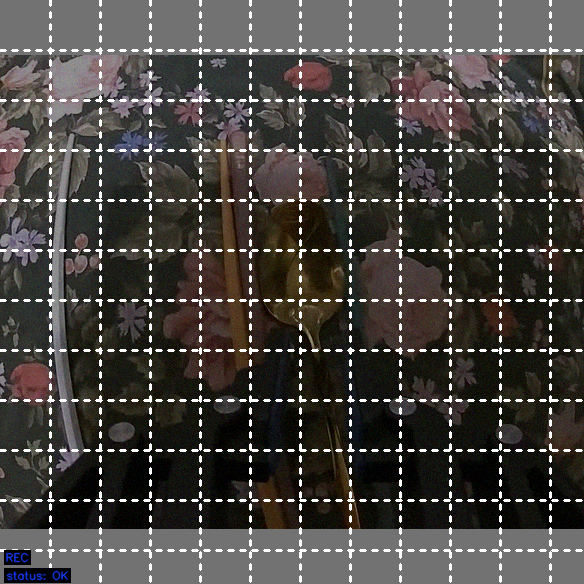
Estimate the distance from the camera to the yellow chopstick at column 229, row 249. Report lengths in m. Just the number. 0.136
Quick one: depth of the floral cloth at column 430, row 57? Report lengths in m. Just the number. 0.189
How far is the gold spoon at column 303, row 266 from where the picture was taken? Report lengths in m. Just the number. 0.133
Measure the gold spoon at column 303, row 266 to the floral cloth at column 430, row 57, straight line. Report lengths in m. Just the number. 0.187
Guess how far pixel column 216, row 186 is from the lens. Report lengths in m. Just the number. 0.143
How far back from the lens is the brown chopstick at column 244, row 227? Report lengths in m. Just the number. 0.140
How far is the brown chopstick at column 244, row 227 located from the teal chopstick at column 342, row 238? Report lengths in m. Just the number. 0.041
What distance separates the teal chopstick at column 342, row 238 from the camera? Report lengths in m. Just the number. 0.144
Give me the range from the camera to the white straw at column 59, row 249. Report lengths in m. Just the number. 0.124
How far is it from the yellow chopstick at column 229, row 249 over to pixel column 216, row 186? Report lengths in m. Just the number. 0.030
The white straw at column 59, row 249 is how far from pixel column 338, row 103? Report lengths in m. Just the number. 0.153
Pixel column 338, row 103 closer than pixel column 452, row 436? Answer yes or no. No
